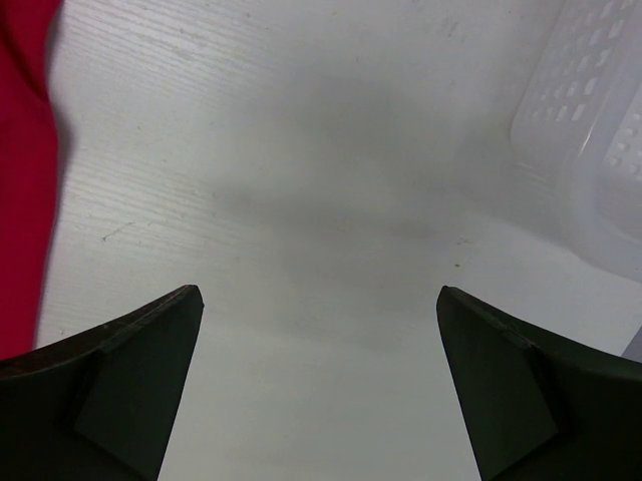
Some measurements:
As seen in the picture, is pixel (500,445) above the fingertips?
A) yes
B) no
B
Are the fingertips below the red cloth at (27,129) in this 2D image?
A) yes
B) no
A
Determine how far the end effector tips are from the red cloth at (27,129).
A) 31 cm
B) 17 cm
B
